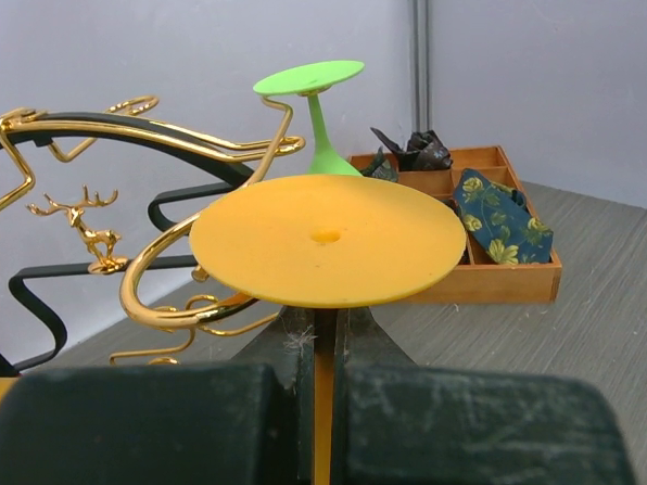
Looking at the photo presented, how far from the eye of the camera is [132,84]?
48.8 centimetres

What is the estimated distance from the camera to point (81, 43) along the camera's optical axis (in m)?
0.445

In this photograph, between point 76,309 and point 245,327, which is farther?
point 76,309

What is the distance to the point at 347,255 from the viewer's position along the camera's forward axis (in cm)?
10.8

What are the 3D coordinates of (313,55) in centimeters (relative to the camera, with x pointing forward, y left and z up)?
(64.3, 1.5, 28.2)

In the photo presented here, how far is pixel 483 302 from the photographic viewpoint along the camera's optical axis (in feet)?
1.532

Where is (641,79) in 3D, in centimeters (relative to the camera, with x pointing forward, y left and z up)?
(55.8, -42.7, 21.9)

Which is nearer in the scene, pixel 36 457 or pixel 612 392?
pixel 36 457

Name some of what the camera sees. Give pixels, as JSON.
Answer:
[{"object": "orange wine glass", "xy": [327, 239]}]

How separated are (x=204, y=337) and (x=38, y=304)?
0.225 m

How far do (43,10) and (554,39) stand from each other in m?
0.647

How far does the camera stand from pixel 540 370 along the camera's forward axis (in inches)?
15.08

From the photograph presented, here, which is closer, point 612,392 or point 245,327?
point 612,392

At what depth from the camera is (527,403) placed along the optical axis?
0.105ft

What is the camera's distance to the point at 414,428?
0.031 metres

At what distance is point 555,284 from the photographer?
0.440 m

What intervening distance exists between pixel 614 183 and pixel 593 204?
0.210 ft

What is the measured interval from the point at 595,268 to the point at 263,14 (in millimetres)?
529
